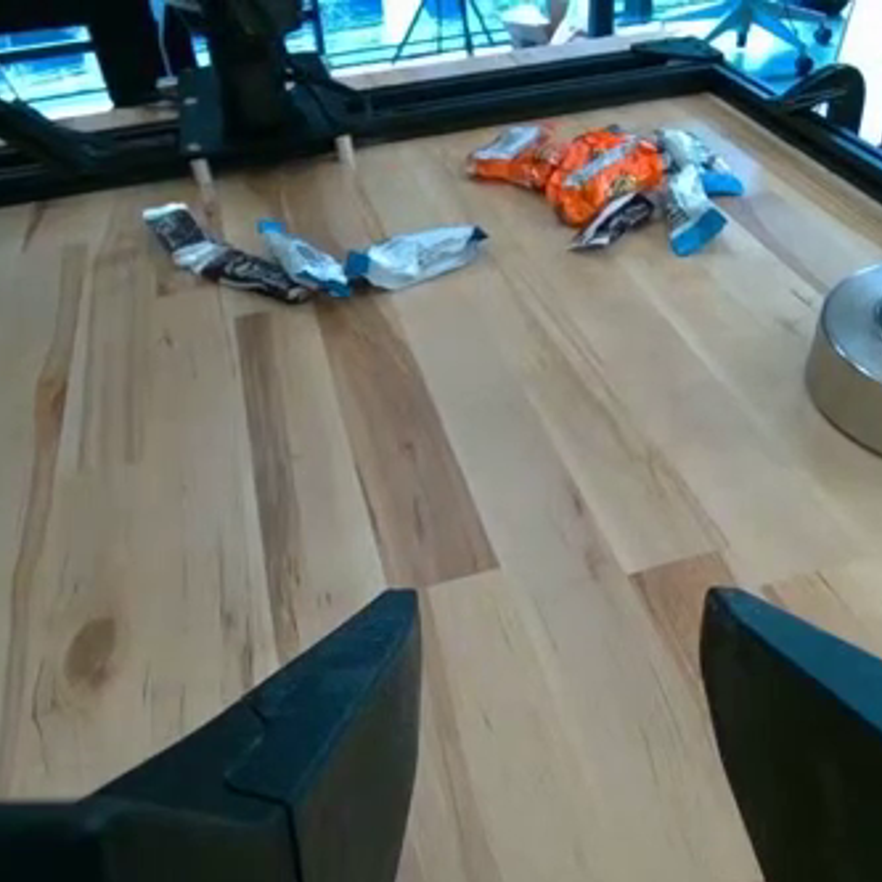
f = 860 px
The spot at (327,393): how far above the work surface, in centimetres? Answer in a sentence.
It's 0.0 cm up.
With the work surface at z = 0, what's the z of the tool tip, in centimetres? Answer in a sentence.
I'd estimate 16.1 cm.
